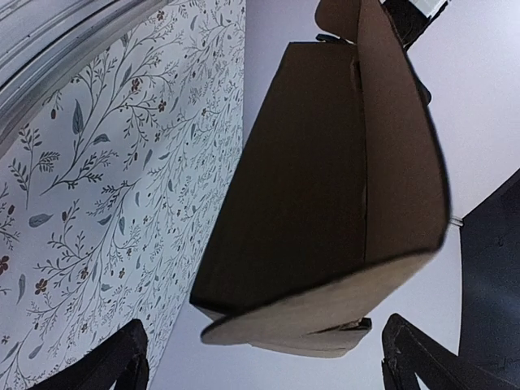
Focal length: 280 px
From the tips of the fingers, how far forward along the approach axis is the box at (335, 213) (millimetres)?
10 millimetres

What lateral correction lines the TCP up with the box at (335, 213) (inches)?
right by 0.8 inches

